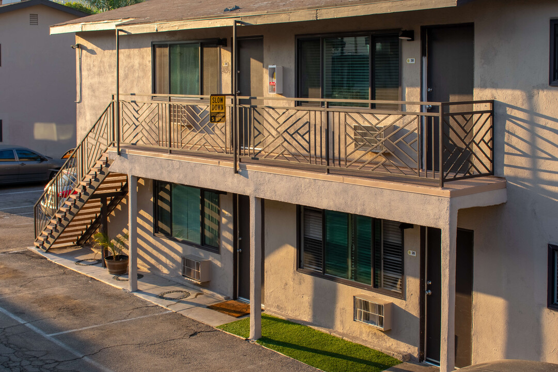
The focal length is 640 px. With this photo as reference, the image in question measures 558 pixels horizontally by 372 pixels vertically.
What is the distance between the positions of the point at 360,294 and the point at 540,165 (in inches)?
144

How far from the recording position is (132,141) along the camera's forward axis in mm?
13617

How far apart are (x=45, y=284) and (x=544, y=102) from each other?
1047cm

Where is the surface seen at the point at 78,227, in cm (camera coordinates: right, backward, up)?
(-519, -1645, -108)

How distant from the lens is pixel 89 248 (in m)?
16.6

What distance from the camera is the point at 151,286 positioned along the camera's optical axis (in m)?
13.7

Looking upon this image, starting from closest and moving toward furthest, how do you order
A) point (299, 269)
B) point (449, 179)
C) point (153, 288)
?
point (449, 179)
point (299, 269)
point (153, 288)

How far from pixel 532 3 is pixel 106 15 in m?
11.1

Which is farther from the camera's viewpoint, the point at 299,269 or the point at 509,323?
the point at 299,269

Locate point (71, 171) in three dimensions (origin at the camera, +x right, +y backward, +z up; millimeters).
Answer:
(-5187, -15906, 355)

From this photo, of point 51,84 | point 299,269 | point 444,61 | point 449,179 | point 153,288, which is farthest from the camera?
point 51,84

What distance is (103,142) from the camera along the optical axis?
16203 millimetres

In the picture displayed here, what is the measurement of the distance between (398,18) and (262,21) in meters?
2.07

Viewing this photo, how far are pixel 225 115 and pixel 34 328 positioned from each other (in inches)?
195

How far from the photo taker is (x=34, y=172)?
994 inches

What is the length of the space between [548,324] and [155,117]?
943cm

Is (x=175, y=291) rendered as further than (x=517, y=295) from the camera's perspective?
Yes

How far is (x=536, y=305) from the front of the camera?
8141 millimetres

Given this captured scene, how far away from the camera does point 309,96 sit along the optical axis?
11.1m

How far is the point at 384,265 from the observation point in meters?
10.1

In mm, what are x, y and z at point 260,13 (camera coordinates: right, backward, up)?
(-285, -9891, 2679)

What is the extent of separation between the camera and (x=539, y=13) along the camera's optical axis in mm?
7914

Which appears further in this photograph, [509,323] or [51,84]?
[51,84]
